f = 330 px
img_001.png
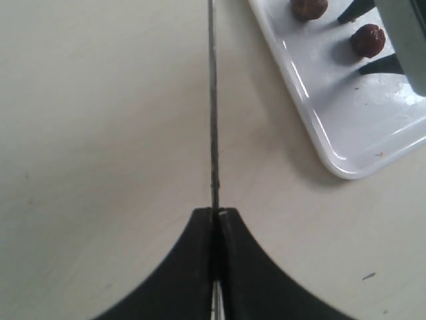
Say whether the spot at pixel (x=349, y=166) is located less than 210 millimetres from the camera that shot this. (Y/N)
N
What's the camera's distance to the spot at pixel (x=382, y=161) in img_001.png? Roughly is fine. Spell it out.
two hundred seventy-nine millimetres
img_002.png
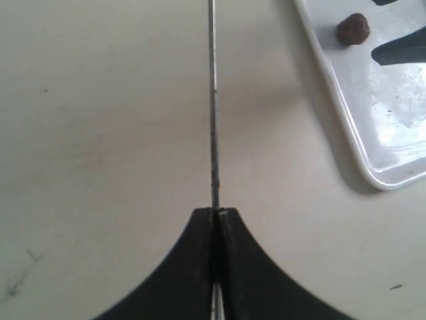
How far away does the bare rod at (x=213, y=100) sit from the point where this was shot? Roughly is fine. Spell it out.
two hundred sixty-one millimetres
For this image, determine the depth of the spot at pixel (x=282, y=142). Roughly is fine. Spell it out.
two hundred seventy-five millimetres
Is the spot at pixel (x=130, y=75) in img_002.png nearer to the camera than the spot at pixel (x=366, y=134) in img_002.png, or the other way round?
the spot at pixel (x=130, y=75) in img_002.png
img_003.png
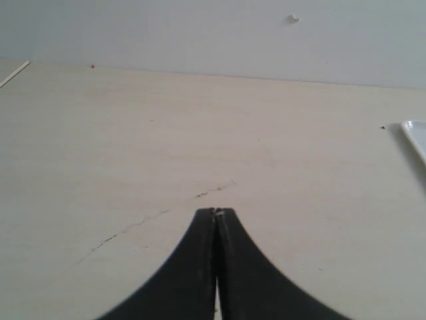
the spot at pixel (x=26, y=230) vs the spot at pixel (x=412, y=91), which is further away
the spot at pixel (x=412, y=91)
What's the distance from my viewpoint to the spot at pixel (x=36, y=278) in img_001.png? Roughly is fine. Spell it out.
two hundred nine millimetres
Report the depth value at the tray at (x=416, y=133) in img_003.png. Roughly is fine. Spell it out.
five hundred thirteen millimetres
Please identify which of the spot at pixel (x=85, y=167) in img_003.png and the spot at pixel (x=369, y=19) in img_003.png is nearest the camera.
the spot at pixel (x=85, y=167) in img_003.png
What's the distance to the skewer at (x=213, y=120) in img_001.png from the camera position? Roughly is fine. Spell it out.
two hundred fifty-two millimetres
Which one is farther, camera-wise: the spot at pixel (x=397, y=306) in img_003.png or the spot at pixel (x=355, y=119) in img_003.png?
the spot at pixel (x=355, y=119) in img_003.png
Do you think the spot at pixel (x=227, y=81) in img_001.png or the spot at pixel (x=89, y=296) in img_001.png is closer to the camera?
the spot at pixel (x=89, y=296) in img_001.png
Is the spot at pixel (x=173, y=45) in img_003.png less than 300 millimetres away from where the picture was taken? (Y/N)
N
